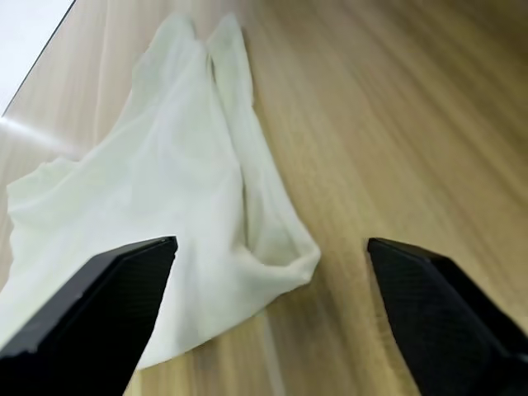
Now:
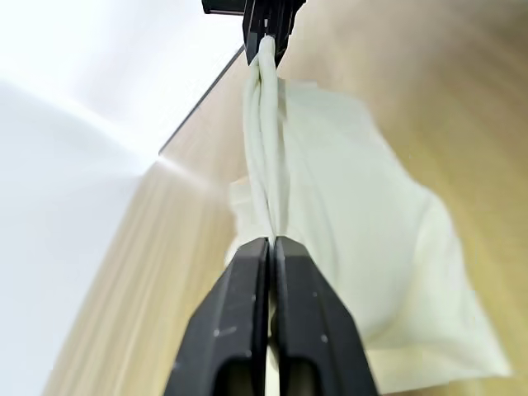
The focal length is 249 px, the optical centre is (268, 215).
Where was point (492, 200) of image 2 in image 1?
[284, 98]
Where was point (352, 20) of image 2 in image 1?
out of view
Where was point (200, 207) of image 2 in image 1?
hidden
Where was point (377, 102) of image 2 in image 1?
[207, 17]
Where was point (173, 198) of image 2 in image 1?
[17, 164]
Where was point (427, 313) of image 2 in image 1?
[226, 212]
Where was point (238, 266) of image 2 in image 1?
on the gripper
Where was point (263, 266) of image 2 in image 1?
on the gripper
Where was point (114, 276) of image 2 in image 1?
out of view
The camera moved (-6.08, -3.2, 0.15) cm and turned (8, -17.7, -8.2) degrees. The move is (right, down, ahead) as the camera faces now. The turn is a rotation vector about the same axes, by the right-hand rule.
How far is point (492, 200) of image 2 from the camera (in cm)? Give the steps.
In image 1: (284, 98)
Lens distortion: small
Corrected for the turn = (284, 98) rotated by (-8, 17.7, 8.2) degrees = (377, 140)
Parallax in x = 377 - 492 = -115 px
Pixels from centre = 377 - 268 = 109 px
Depth = (focal length · move right - pixels from centre · move ahead) / parallax = (249 · (-6.08) - 109 · 0.15) / (-115) = (-1513.92 - 16.35) / (-115) = -1530.27 / (-115) = 13.3 cm
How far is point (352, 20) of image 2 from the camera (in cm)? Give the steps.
In image 1: out of view, so can't triangulate
Depth ≈ 34.2 cm
